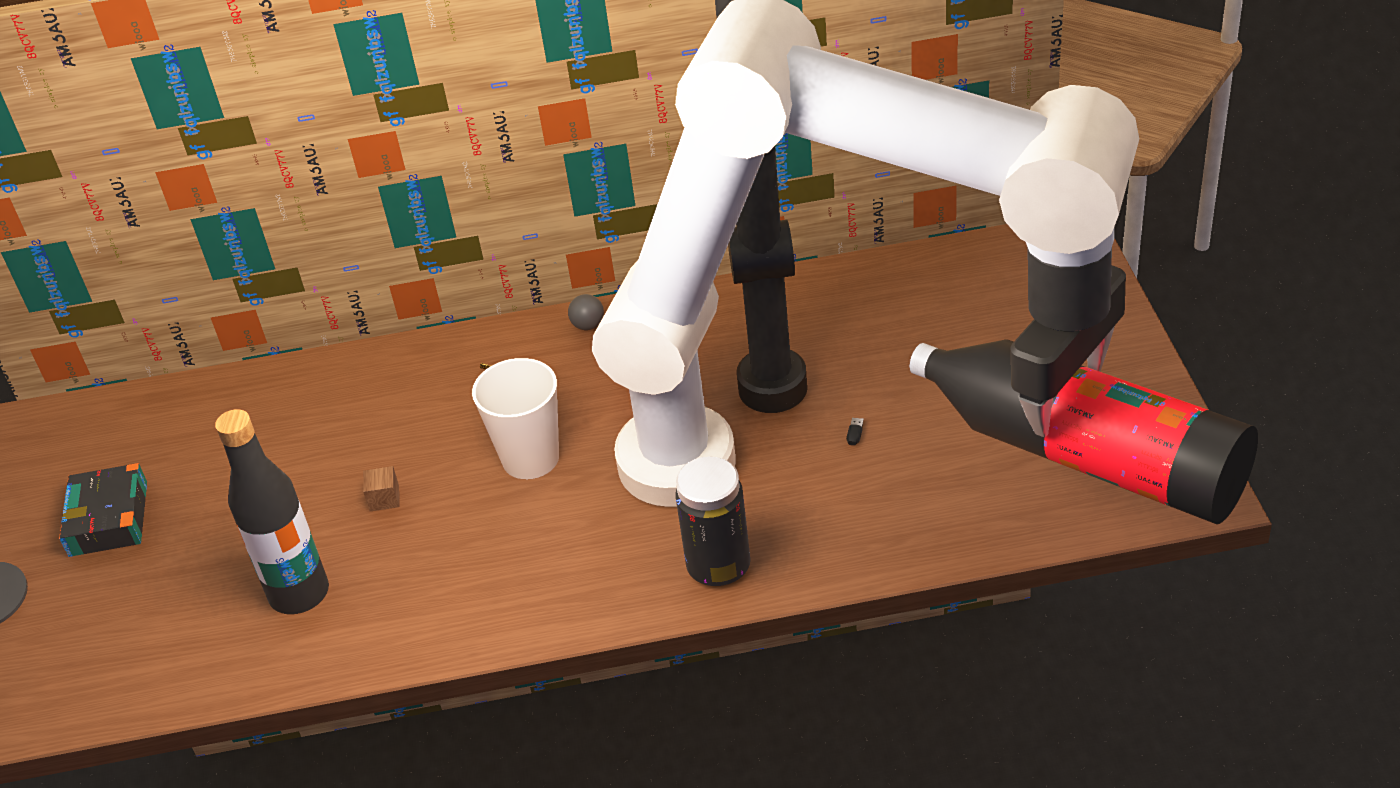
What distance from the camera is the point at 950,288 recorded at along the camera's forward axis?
193.3cm

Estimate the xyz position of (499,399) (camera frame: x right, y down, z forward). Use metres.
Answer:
(-0.203, 0.006, 1.779)

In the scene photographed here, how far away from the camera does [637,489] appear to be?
5.684 ft

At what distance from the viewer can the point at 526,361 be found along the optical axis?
176.1 centimetres

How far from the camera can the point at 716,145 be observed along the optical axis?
1408 millimetres

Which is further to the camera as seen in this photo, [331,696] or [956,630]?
[956,630]

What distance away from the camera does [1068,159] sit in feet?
4.31

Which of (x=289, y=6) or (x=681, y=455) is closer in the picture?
(x=681, y=455)

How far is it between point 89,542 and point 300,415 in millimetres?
256

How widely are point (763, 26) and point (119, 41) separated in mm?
836

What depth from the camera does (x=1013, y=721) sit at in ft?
8.57

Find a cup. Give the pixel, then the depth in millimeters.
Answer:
(526, 432), 1725 millimeters

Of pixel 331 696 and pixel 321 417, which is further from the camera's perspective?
pixel 321 417

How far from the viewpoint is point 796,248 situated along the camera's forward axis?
2219 millimetres

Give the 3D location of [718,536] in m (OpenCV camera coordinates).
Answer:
(0.017, 0.130, 1.602)

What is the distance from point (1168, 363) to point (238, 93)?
1.05m

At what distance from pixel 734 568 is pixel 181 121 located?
32.61 inches

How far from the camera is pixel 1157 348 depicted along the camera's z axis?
6.017 ft

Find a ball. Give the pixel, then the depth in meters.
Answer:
(585, 312), 1.912 meters
